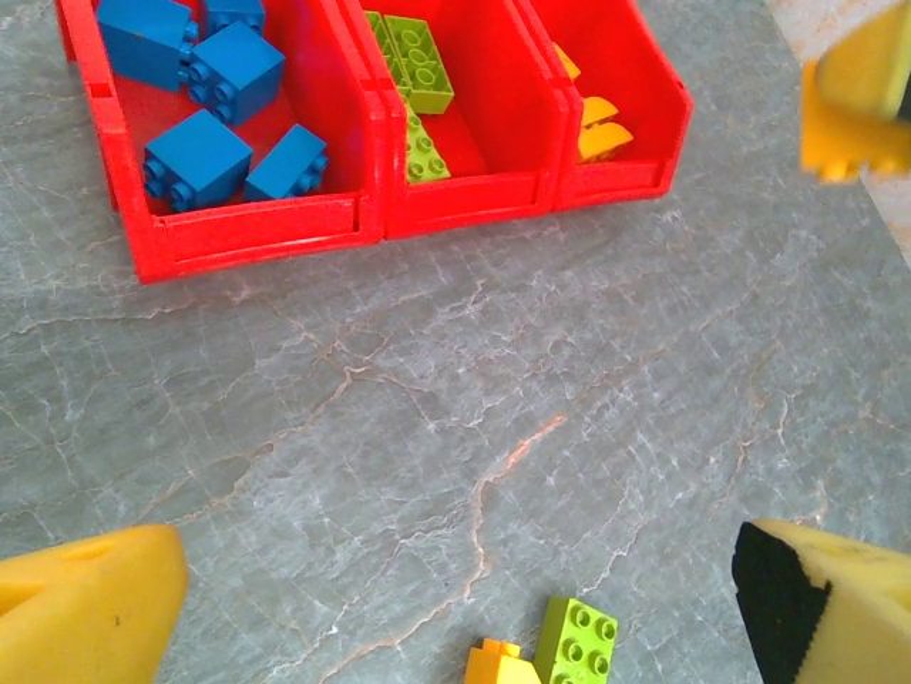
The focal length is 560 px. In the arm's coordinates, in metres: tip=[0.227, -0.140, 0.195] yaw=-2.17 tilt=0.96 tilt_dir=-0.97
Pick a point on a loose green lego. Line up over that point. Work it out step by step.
Loose green lego: pixel (578, 641)
Where the gripper would land: (269, 578)
Error right in the image ≈ 0.146 m
Error up in the image ≈ -0.027 m
Image right, in the arm's axes = (cos(yaw), sin(yaw)) = (cos(-2.17), sin(-2.17)) = (-0.564, -0.826)
Image up, in the arm's axes = (-sin(yaw), cos(yaw)) = (0.826, -0.564)
Move = error right × image right + error up × image up = 0.146 × (-0.564, -0.826) + (-0.027) × (0.826, -0.564) = (-0.105, -0.105) m
Goal = tip + move = (0.227, -0.140) + (-0.105, -0.105) = (0.122, -0.245) m
Length of the move = √((-0.105)² + (-0.105)²) = 0.148 m
Already lined up (within 0.02 m)? 0.148 ≥ 0.02, so no
